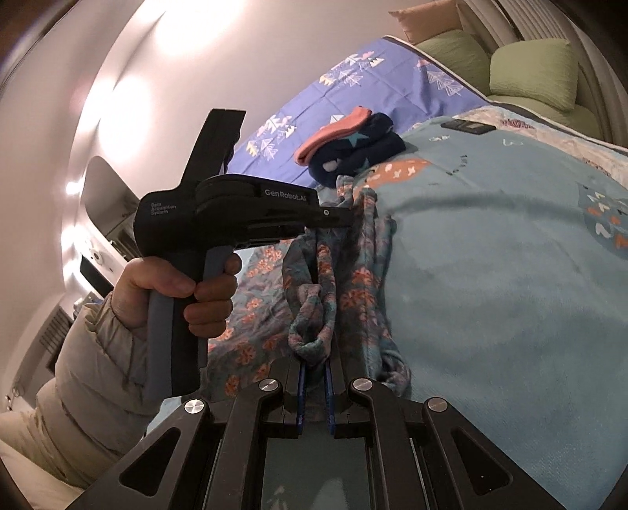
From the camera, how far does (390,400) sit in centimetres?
6.9

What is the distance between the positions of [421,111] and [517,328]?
93.5cm

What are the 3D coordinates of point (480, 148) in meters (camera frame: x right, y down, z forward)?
(0.276, -0.212, 0.292)

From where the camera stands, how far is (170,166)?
1539 millimetres

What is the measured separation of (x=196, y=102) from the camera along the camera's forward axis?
120.3 cm

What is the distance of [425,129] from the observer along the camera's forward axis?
1.697 feet

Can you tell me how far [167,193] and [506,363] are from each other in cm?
21.1

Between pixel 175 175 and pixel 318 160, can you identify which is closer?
pixel 318 160

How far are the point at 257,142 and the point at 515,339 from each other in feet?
4.905

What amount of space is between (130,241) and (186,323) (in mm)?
4315

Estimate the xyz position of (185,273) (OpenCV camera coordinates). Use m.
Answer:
(-0.086, -0.001, 0.144)

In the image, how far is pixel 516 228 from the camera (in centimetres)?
13.5

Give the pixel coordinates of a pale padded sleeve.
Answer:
(98, 353)

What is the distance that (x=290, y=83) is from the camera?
43.42 inches

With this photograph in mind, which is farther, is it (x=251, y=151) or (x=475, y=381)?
(x=251, y=151)

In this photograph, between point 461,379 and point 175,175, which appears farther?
point 175,175

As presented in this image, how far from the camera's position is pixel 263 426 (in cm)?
6.6

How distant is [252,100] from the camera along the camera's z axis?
119.2 cm
